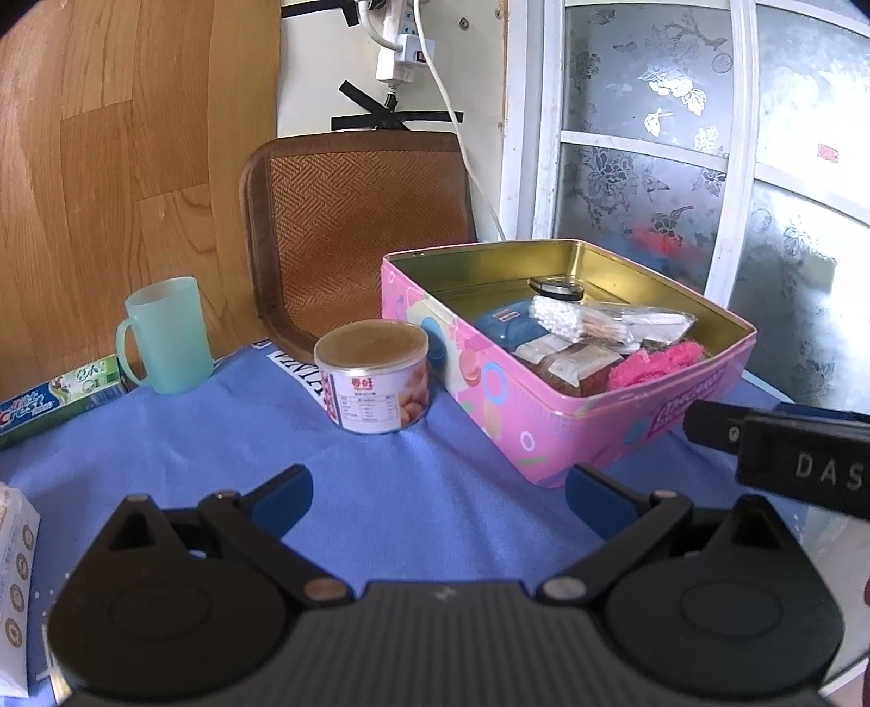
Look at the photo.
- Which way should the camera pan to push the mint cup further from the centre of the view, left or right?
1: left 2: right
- 2
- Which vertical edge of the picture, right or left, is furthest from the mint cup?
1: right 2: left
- 1
